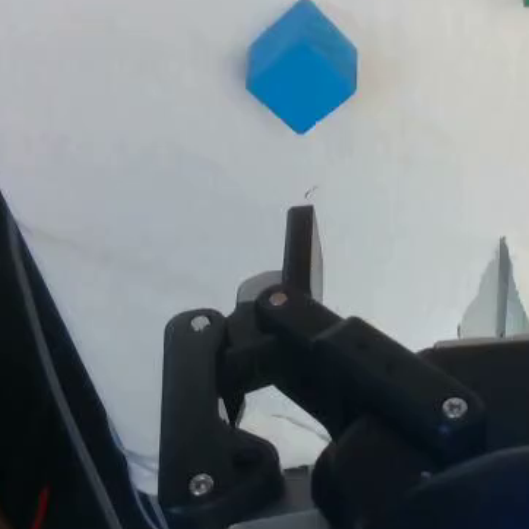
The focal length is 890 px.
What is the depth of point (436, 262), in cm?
72.1
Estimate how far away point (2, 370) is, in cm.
136.8
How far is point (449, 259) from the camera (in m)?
0.718
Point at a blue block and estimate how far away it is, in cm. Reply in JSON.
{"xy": [301, 60], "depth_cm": 53.2}
